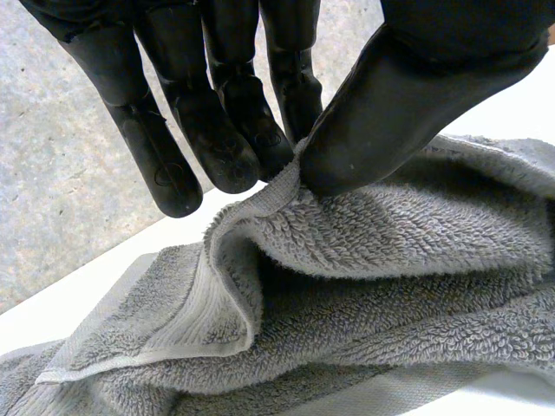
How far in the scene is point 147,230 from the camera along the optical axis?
640 millimetres

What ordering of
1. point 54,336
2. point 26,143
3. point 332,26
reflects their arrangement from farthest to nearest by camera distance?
point 332,26, point 26,143, point 54,336

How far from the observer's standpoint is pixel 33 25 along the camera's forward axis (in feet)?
1.734

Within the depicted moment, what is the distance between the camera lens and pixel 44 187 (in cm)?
55.9

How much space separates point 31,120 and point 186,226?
0.297 meters

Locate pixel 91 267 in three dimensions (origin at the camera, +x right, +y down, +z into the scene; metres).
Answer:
(-0.324, 0.098, 0.586)

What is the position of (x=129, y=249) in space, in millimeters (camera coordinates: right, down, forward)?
(-262, 68, 597)

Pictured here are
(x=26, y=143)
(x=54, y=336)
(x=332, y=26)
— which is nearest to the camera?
(x=54, y=336)

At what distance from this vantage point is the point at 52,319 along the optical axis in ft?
1.593

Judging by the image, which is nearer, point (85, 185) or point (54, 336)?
point (54, 336)

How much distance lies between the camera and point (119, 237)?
2.063 ft

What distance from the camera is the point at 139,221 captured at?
0.644m

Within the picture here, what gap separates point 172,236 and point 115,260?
10.6 cm

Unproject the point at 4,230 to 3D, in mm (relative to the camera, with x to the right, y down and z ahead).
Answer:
(-436, 31, 537)

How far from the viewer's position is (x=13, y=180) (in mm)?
537

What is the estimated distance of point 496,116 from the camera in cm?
56.8

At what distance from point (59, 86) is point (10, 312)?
1.225 ft

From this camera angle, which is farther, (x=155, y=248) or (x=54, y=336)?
(x=155, y=248)

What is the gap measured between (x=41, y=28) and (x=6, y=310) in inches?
18.02

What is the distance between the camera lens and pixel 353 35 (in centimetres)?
87.7

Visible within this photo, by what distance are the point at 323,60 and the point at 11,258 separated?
0.762m

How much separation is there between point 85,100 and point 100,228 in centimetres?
22.2

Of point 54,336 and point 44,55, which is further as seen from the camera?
point 44,55
